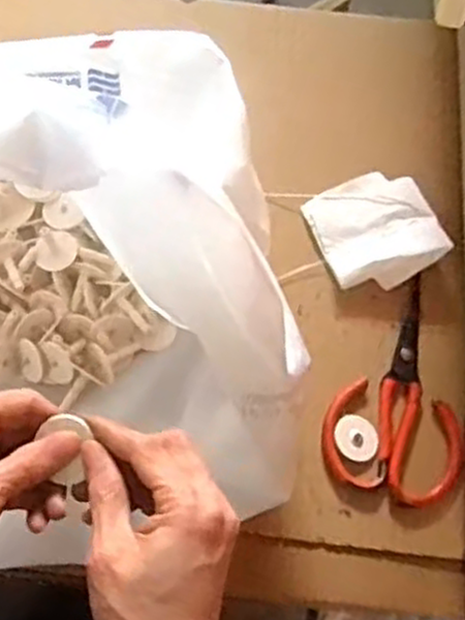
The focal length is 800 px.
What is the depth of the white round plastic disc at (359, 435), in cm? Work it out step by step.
Opposite edges: (356, 414), (356, 462)
True size ≈ 4.0 cm
Size in the image = 462 - 414 = 48 px
Depth = focal length * true size / size in the image = 800 * 4.0 / 48 = 66.7 cm
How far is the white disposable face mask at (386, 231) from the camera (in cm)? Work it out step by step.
Opposite edges: (324, 260), (427, 201)
True size ≈ 10.5 cm
Size in the image = sqrt((427 - 324)^2 + (260 - 201)^2) = 119 px
Depth = focal length * true size / size in the image = 800 * 10.5 / 119 = 70.6 cm
